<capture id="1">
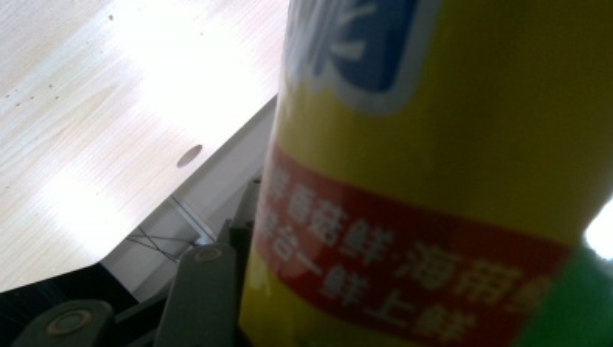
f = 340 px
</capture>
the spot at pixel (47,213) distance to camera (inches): 13.5
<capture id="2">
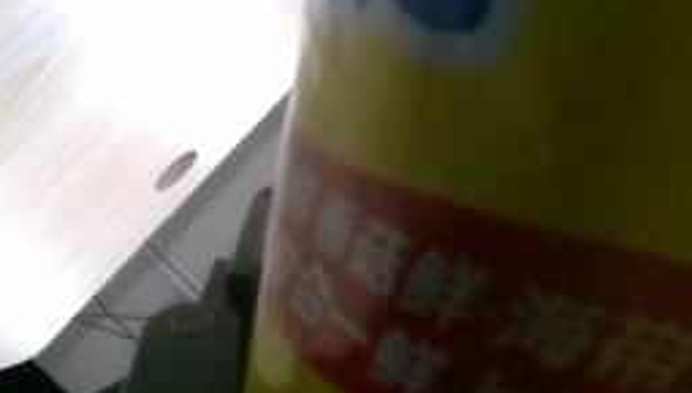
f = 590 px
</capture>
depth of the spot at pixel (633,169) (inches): 1.9
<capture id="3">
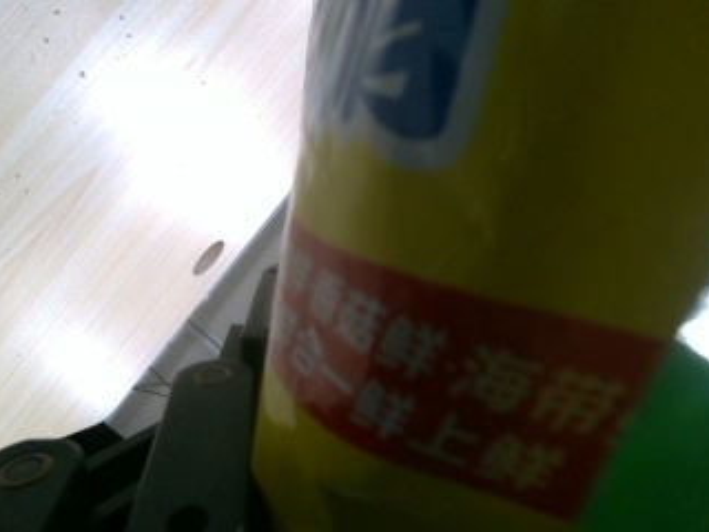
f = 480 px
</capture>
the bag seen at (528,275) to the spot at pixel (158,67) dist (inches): 10.8
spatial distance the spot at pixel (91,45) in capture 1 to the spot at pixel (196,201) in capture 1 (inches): 41.6
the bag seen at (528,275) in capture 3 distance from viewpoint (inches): 1.9
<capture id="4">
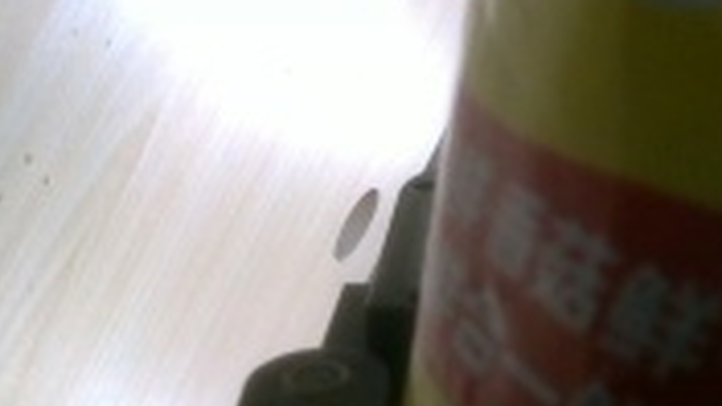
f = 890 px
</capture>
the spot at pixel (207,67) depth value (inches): 12.8
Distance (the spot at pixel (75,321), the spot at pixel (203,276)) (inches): 3.1
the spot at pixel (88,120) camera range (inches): 11.1
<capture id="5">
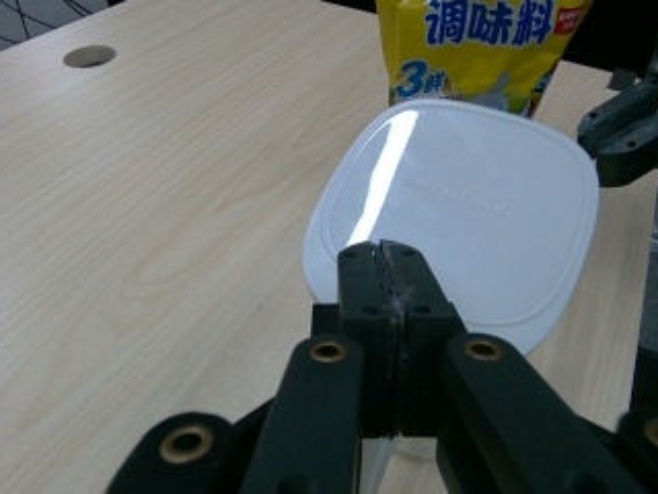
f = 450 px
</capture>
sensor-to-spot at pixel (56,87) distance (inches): 15.7
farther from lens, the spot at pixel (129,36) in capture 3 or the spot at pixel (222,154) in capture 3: spot at pixel (222,154) in capture 3
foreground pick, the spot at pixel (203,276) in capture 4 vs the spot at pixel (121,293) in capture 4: spot at pixel (121,293) in capture 4
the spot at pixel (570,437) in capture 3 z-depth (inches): 2.1
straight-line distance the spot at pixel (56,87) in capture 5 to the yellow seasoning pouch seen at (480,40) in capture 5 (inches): 14.3
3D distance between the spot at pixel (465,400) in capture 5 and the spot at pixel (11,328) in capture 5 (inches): 10.1
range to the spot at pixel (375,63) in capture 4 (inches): 18.1
